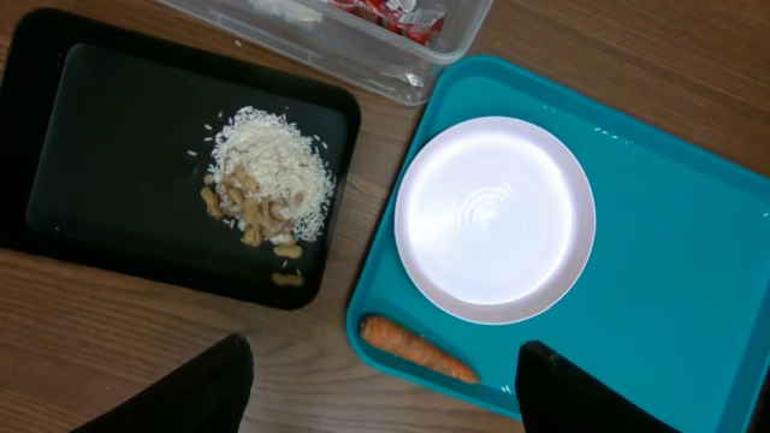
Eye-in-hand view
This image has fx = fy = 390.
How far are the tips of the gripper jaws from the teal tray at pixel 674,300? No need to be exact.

17 inches.

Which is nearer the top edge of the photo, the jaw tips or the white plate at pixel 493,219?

The white plate at pixel 493,219.

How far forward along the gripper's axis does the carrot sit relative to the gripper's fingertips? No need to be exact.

7 inches.

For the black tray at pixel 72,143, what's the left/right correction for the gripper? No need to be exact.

11 inches left.

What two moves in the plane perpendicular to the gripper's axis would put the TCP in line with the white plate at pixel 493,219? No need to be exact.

4 inches right and 4 inches down.

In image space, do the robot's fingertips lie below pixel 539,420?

No.

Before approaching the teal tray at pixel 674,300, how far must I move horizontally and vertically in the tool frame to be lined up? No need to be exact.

11 inches right and 7 inches down.

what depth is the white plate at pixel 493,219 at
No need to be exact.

15 inches.

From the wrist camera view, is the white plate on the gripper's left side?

No.

